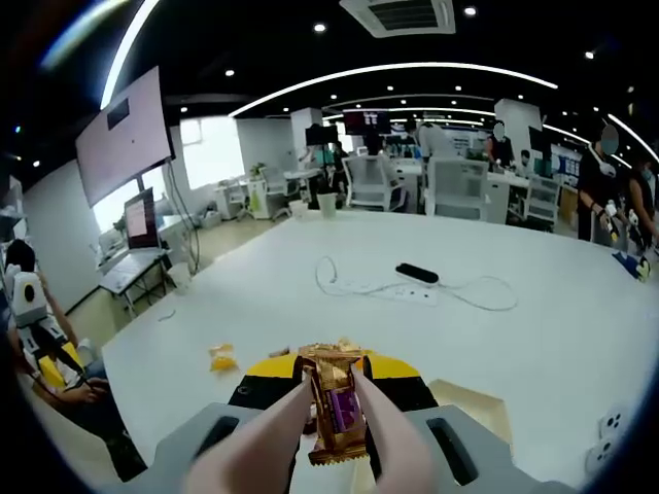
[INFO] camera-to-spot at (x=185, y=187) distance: 375cm
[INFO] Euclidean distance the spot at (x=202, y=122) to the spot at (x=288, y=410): 559cm
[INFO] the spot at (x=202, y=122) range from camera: 366cm
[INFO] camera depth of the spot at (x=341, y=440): 9cm
